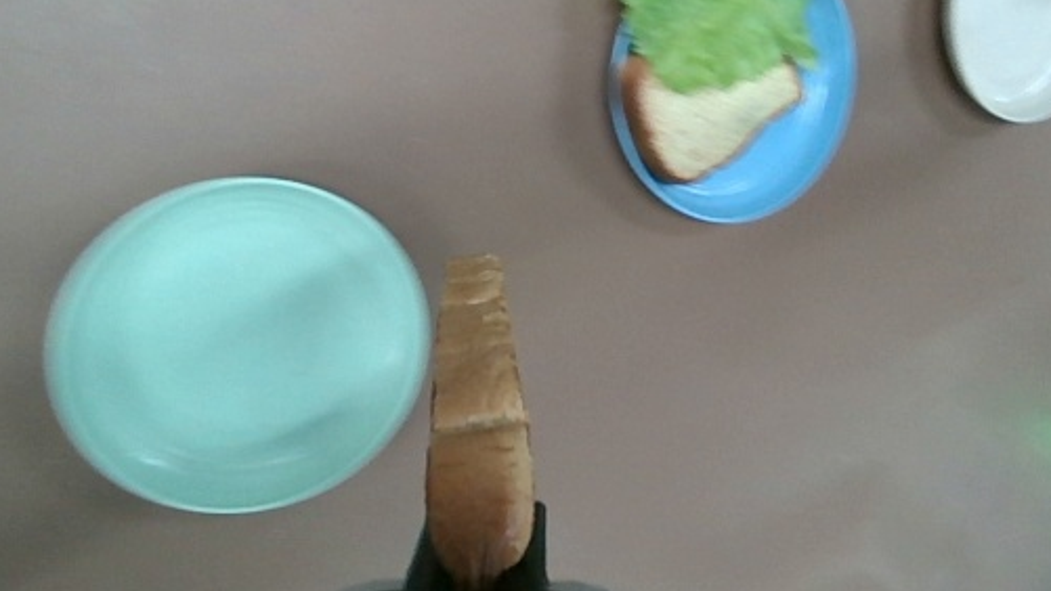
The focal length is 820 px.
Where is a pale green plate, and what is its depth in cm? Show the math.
Position in the image: (238, 346)
Opposite edges: (238, 179), (238, 510)
Size in pixels = 510 - 179 = 331 px
Actual size ≈ 19.8 cm
Depth = focal length · actual size / size in pixels = 820 · 19.8 / 331 = 49.1 cm
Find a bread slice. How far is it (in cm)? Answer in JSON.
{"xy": [689, 135], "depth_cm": 53.3}
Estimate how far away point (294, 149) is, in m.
0.472
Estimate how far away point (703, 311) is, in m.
0.615
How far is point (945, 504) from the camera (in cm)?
78.1
